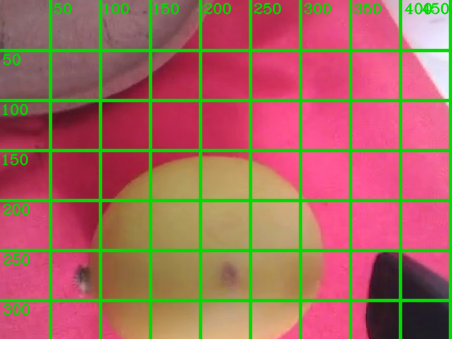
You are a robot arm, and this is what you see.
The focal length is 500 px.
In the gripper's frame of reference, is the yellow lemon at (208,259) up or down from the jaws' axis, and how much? 0.8 cm up
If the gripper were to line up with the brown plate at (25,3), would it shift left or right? Left
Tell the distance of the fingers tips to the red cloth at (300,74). 9.7 cm
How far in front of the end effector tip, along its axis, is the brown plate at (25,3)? 7.8 cm
